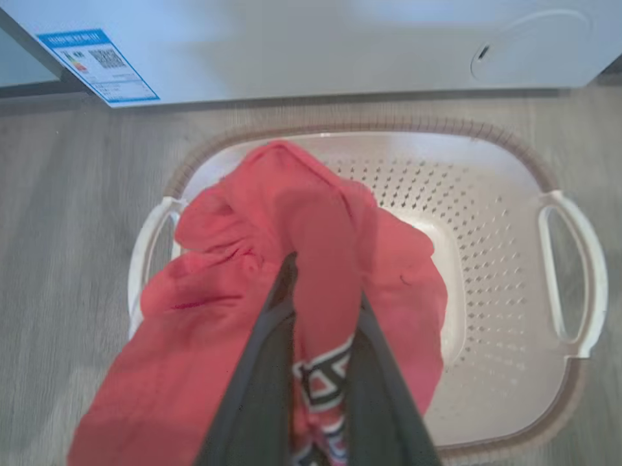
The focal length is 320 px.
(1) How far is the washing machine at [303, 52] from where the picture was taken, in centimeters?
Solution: 32.0 cm
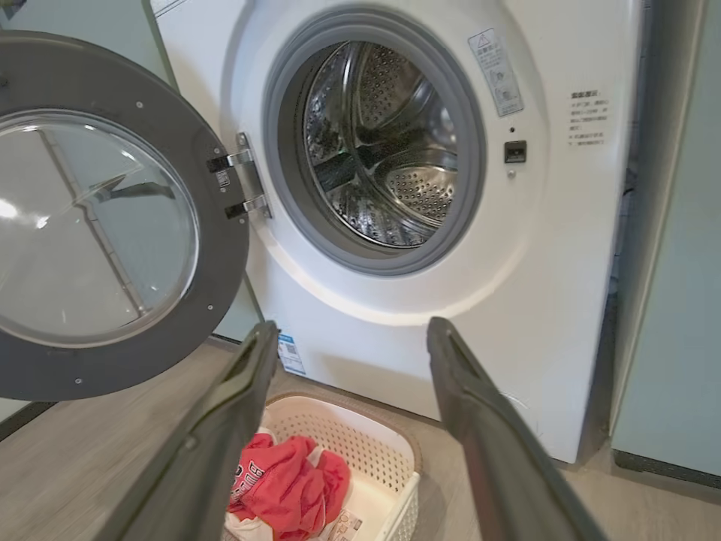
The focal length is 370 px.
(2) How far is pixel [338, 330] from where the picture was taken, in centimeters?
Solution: 67.7 cm
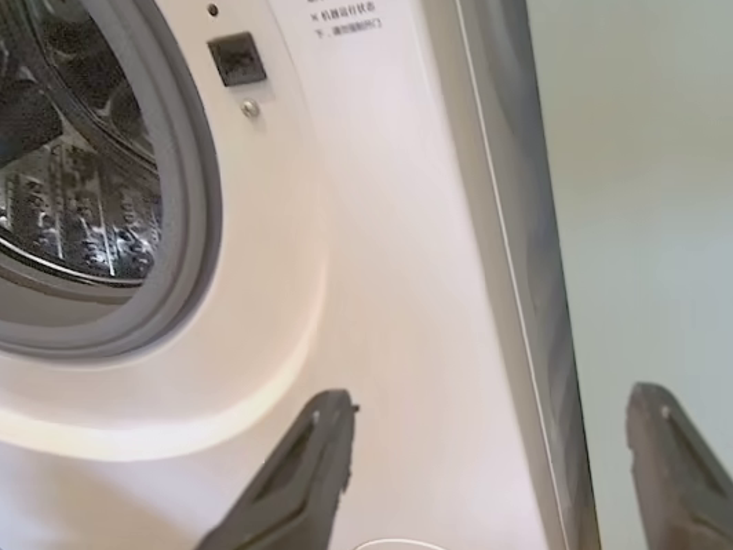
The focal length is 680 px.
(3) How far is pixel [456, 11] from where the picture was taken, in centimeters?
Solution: 27.7 cm
